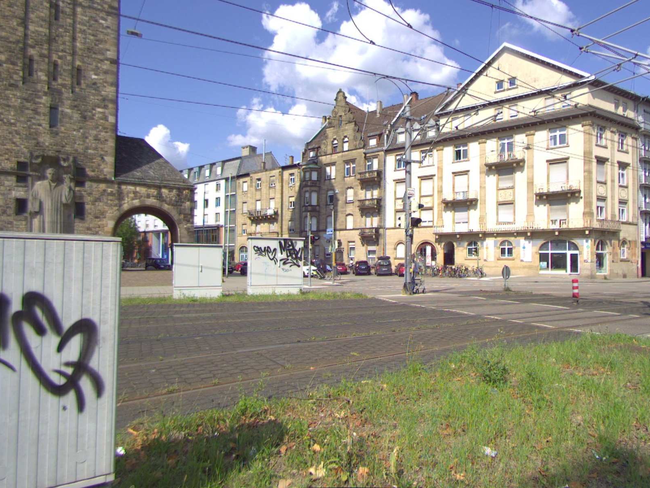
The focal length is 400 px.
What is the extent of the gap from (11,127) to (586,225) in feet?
150

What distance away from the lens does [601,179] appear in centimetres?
3814

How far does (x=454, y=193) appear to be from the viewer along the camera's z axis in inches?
1799

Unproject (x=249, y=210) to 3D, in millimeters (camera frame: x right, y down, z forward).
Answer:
(-12280, -5266, 66760)

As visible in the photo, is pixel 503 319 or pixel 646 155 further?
pixel 646 155

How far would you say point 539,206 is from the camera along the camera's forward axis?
39686 millimetres

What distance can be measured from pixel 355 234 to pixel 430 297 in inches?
1602

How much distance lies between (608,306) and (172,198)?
28.6 meters

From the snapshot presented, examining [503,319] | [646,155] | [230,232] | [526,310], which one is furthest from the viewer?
[230,232]

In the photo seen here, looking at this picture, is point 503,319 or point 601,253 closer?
point 503,319

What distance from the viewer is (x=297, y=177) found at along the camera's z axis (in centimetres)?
6168

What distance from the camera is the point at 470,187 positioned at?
4427 cm

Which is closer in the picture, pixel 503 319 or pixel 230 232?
pixel 503 319

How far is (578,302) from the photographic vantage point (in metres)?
12.5

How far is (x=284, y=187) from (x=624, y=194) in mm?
44569

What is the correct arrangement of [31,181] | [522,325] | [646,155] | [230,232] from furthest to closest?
[230,232]
[646,155]
[31,181]
[522,325]

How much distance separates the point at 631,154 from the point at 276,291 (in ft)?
146

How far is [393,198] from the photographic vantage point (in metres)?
50.8

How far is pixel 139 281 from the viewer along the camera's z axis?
2485 cm

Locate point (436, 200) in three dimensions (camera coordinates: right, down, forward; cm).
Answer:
(1331, -502, 4692)

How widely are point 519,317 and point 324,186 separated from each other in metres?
50.2

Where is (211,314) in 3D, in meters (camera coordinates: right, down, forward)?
(-2.72, 1.63, 9.86)

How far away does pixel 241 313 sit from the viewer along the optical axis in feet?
32.7
